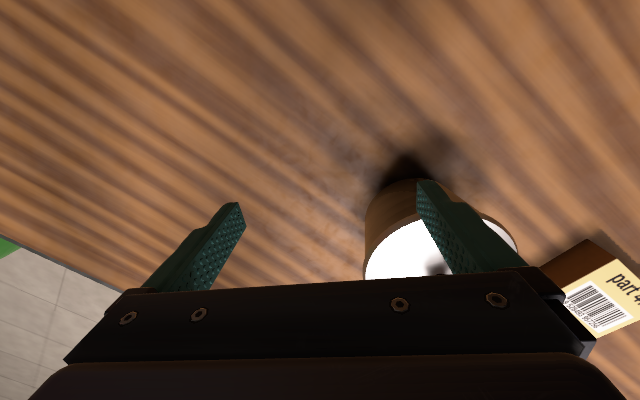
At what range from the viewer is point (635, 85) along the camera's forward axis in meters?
0.292

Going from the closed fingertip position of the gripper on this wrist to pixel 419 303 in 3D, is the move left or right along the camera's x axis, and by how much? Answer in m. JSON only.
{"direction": "right", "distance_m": 0.019}

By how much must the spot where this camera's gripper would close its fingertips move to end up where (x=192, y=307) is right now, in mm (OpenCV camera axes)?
(-38, 25, -88)

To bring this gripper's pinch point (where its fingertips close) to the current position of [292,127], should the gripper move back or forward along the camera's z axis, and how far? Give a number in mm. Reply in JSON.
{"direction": "forward", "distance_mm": 190}

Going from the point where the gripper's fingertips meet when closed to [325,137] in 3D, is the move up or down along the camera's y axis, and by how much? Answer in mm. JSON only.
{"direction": "up", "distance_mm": 94}

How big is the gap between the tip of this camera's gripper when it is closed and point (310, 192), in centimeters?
23.8

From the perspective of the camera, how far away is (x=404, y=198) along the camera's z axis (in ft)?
1.004

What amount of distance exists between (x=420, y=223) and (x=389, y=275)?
0.252 ft

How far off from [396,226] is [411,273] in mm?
65

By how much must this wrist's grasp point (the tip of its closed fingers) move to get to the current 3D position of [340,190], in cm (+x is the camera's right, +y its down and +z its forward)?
(2.9, -1.9, 23.1)

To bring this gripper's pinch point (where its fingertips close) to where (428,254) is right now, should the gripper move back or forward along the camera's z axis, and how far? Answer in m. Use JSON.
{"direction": "forward", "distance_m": 0.113}

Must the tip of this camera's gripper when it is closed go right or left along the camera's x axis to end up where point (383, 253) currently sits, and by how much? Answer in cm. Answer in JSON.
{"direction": "right", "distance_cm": 6.9}

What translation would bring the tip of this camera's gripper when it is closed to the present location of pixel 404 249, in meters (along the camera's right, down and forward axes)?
(0.091, 0.052, 0.114)

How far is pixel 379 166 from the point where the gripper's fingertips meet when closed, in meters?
0.232

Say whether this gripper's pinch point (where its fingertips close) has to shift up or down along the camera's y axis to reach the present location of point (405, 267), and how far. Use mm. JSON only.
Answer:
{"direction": "down", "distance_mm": 74}

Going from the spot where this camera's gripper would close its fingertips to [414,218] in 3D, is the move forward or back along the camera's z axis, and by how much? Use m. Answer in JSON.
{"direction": "forward", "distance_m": 0.100}

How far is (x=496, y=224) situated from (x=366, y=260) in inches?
5.52

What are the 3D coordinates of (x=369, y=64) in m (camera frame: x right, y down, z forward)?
(0.062, -0.170, 0.301)

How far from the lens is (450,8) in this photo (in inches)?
10.64

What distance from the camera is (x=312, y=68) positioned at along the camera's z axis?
30.7cm
